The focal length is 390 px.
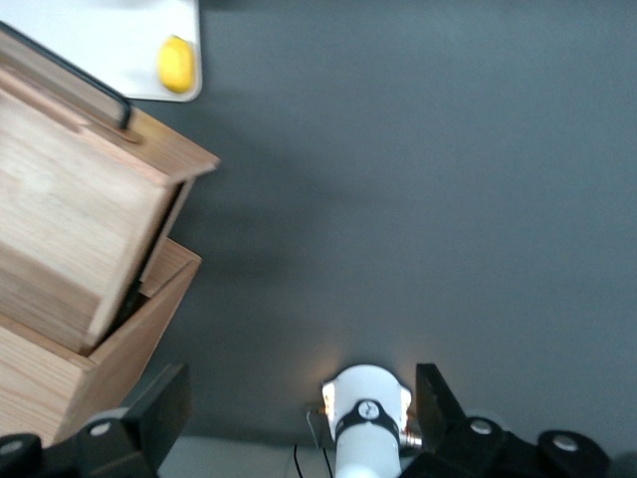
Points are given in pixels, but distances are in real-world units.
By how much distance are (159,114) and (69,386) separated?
440 mm

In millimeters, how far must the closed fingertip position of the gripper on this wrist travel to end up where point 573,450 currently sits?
96

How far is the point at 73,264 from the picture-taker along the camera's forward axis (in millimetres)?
448

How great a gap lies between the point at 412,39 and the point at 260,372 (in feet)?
2.326

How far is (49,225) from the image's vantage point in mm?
436

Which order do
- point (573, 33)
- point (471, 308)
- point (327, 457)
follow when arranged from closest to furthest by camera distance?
point (573, 33)
point (471, 308)
point (327, 457)

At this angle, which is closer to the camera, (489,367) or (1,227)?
(1,227)

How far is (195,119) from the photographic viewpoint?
0.649m

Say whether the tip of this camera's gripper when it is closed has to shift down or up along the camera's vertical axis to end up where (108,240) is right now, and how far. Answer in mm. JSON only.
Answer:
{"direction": "up", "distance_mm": 52}

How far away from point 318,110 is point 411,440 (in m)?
0.698

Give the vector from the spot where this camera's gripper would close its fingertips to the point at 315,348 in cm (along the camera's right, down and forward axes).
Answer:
(-0.7, 17.5, 65.3)

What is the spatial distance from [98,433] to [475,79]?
2.152 feet

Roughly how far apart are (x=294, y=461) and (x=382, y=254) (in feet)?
1.943

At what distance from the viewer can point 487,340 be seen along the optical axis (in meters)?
0.774

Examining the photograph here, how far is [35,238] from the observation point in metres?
0.442

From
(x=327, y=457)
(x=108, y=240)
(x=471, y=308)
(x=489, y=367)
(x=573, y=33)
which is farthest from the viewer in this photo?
(x=327, y=457)

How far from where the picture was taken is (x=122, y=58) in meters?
0.616

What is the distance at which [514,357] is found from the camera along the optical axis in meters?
0.785

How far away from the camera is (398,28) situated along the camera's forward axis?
0.579 metres

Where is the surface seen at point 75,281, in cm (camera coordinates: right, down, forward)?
(-29.6, 5.0, 45.4)

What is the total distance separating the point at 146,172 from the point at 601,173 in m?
0.696

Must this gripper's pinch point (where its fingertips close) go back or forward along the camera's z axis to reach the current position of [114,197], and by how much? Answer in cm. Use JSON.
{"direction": "forward", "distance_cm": 25.7}

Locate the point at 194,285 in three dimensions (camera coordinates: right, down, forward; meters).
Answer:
(-0.258, 0.092, 0.771)

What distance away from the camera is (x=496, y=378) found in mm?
809

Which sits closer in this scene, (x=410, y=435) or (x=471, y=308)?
(x=471, y=308)

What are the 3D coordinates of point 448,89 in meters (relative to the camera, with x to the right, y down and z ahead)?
(0.199, -0.239, 0.606)

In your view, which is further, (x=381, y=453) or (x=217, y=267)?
(x=217, y=267)
